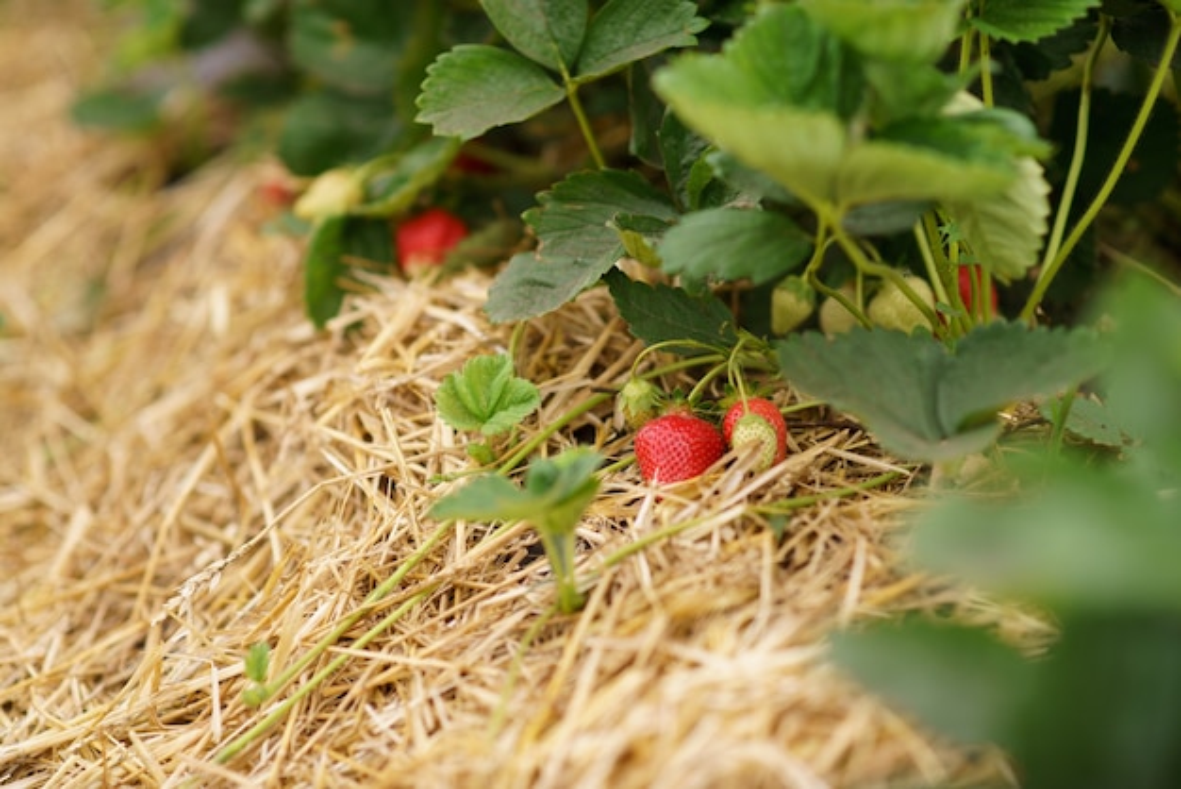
the green strawberry leaf at (936, 382) length estimate (centimeters)	9.5
the unripe white strawberry at (900, 306) or the green strawberry leaf at (936, 382) farther away	unripe white strawberry
the red strawberry at (678, 448) span across (centimeters)	3.0
the green stem at (1112, 174) z-depth (centimeters)	60.2
